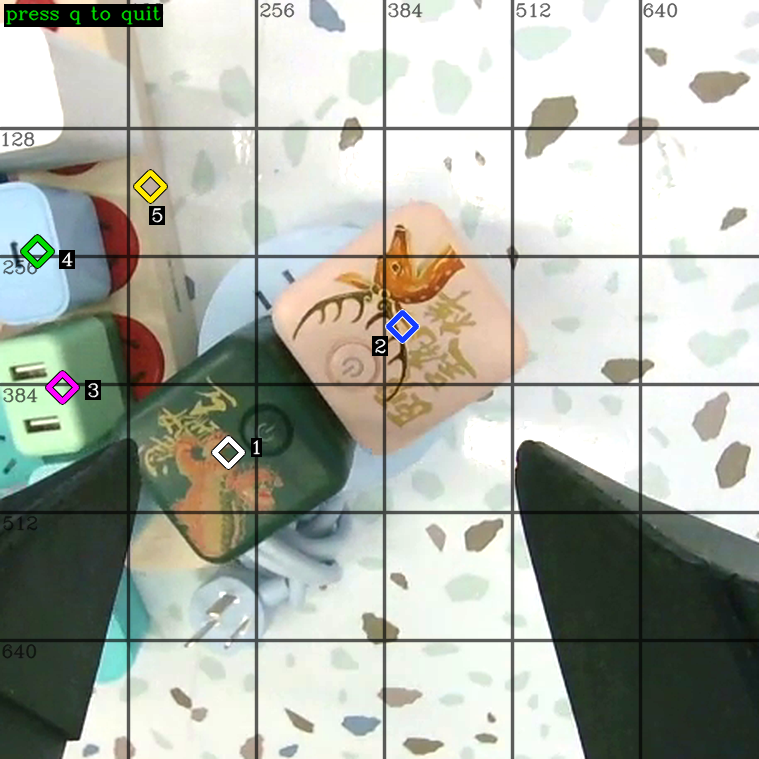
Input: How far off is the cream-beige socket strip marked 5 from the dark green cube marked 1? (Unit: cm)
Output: 11.7 cm
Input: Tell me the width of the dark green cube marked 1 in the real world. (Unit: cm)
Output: 5.9 cm
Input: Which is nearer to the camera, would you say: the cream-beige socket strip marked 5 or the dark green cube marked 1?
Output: the dark green cube
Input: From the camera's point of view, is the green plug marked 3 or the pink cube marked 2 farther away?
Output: the green plug
